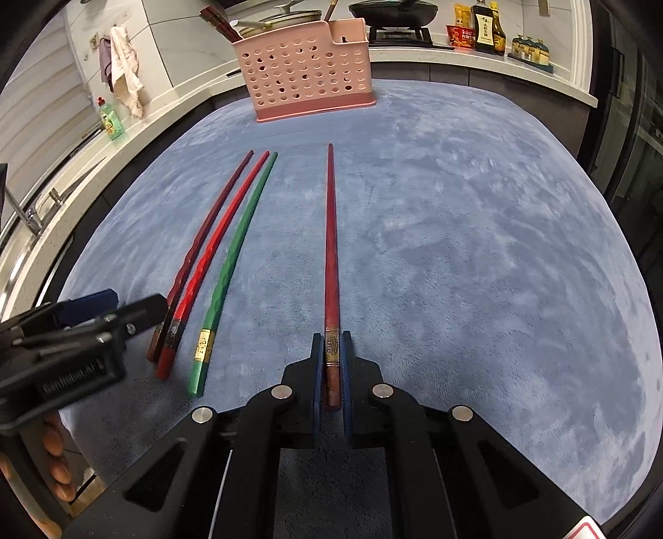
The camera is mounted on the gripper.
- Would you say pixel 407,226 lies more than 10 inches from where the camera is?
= no
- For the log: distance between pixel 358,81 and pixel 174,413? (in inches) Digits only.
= 16.3
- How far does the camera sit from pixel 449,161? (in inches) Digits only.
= 8.0
